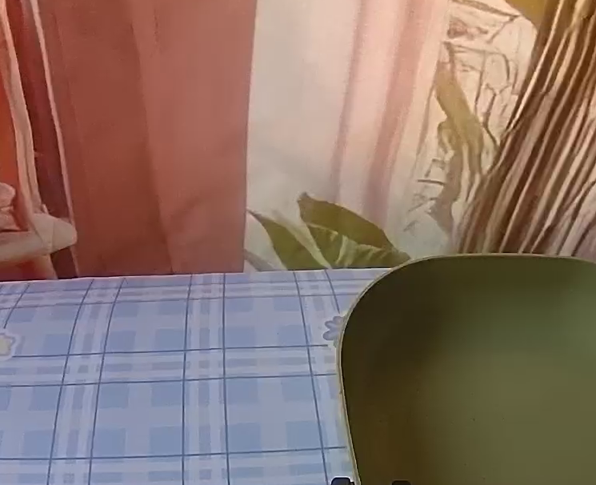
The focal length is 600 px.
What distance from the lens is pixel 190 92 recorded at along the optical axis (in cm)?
30.1

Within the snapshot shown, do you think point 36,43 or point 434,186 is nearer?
point 36,43

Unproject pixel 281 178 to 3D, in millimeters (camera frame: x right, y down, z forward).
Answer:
(-10, -37, 338)

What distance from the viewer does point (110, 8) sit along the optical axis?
264 millimetres

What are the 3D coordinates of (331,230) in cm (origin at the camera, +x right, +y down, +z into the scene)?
(2.0, -0.8, 36.0)

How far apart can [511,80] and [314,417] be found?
0.649 ft

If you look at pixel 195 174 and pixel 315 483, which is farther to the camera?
pixel 195 174

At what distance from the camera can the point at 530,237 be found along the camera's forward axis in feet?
1.196

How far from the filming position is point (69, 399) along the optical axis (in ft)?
0.692

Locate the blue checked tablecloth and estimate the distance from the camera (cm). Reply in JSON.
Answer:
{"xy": [58, 387], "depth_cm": 21.5}

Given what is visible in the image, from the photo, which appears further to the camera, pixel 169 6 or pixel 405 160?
pixel 405 160

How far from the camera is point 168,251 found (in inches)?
14.65

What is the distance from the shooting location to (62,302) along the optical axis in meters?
0.253

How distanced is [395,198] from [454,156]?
44 millimetres

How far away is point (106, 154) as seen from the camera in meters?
0.323

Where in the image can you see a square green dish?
[538,403]

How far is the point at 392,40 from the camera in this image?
281 mm

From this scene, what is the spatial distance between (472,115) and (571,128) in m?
0.061

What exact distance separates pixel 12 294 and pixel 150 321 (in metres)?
0.074
